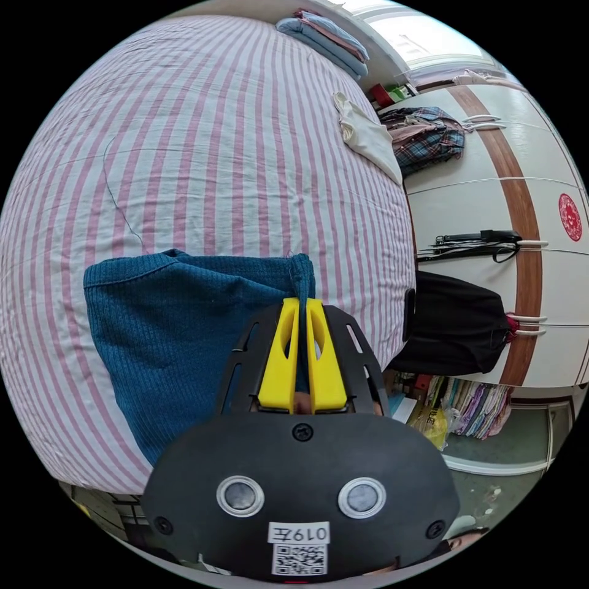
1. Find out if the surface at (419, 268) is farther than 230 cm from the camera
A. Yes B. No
B
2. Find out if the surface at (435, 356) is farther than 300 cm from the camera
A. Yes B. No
B
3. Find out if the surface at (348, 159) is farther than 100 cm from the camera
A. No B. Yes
A
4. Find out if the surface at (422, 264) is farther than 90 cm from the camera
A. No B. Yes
B
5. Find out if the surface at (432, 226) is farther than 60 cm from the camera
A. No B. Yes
B
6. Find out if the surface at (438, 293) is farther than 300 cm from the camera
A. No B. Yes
A
